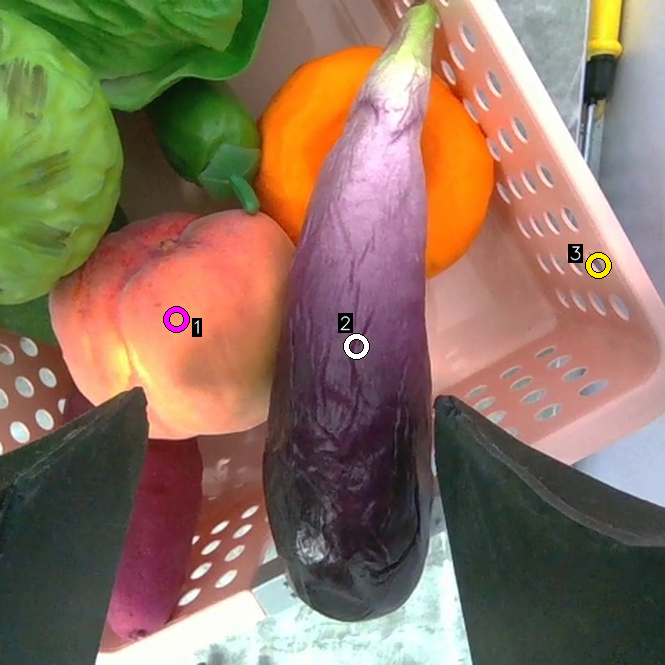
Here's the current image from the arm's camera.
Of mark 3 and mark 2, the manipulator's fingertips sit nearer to mark 2.
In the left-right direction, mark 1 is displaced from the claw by 3.0 cm left.
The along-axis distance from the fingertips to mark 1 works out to 2.4 cm.
